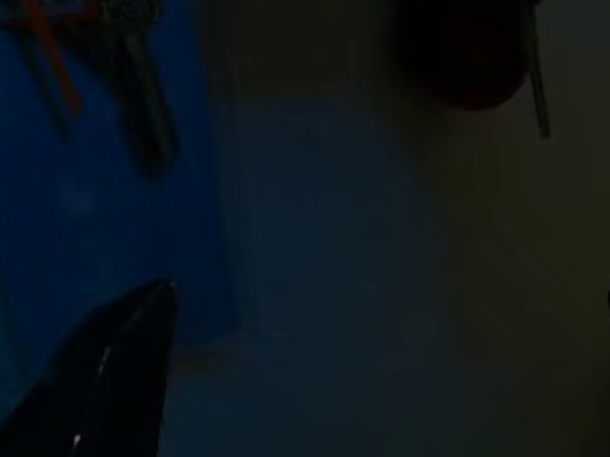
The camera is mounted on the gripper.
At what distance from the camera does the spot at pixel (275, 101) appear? About 9.1 in
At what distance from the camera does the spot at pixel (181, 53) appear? About 8.1 in
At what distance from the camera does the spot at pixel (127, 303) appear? About 4.1 in
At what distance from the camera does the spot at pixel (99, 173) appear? About 7.9 in
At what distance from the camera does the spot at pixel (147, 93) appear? About 8.0 in
